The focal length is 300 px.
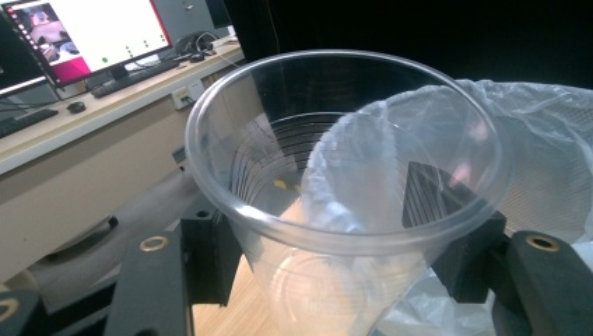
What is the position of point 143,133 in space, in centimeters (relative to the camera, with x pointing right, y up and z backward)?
(-69.6, 15.7, -137.2)

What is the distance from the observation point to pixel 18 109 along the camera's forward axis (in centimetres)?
142.1

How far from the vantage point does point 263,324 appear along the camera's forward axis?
0.44 metres

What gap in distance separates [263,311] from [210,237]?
0.43m

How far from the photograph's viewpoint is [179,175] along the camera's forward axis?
7.101ft

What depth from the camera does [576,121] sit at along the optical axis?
24.2 cm

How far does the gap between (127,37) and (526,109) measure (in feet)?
5.77

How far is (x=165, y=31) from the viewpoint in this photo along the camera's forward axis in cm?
165.6

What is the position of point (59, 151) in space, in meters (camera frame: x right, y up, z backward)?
(-0.907, 0.063, -1.150)

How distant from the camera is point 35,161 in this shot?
43.51 inches

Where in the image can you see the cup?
(336, 203)

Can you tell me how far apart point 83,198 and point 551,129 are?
1500 millimetres

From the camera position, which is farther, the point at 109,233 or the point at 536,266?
the point at 109,233

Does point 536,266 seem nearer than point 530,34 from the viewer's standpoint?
Yes

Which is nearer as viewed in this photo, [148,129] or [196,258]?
[196,258]

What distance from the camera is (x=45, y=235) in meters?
1.19

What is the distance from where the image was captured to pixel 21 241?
114.1cm
